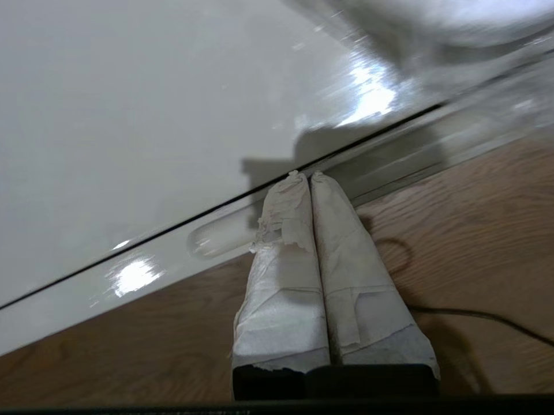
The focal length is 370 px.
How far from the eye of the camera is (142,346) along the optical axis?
830 millimetres

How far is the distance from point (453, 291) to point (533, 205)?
201mm

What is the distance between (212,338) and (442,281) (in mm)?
479

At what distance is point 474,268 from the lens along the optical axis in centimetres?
66.0

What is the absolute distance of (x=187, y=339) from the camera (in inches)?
31.66

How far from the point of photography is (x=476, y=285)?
0.664 metres

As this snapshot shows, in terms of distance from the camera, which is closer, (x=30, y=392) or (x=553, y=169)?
(x=553, y=169)

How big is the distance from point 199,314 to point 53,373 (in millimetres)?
436

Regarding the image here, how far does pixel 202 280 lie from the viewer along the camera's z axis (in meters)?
0.770

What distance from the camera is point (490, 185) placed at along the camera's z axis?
630 mm

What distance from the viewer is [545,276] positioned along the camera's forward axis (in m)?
0.638

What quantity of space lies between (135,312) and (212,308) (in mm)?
185

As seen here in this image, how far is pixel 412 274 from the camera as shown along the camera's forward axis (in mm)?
683

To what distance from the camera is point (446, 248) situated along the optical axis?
66.2 centimetres

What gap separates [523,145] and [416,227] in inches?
8.67

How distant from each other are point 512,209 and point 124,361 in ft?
2.822

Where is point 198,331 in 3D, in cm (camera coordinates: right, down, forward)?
(-17.1, 26.7, 79.6)

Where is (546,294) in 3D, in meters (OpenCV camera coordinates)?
(0.474, 0.153, 0.644)

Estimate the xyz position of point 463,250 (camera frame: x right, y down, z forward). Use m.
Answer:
(0.332, 0.077, 0.658)
